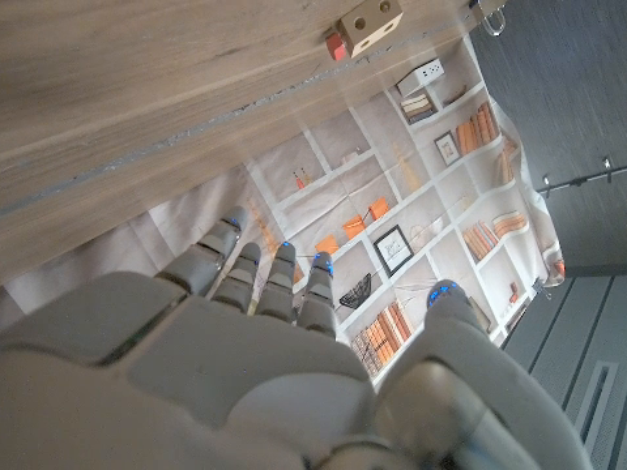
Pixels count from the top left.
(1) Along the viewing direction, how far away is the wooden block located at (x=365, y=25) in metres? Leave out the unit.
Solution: 0.309
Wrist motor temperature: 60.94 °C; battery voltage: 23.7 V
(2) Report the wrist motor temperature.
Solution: 60.94 °C
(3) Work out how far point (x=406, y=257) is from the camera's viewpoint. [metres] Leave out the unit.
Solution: 0.790
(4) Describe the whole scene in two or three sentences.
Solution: A grey robotic hand with blue marks on its fingertips reaches across the view, which is tilted at an angle. A wood-look surface holding a small tan block with holes and a red piece is at the top. Behind the hand hangs a wrinkled sheet printed with white shelves, books and frames, with dark grey surfaces to the right.
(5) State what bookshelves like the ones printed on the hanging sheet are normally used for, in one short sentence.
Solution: They are used for storing and displaying books and other items.
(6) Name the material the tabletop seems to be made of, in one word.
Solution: Wood
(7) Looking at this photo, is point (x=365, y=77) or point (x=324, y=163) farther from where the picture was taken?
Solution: point (x=324, y=163)
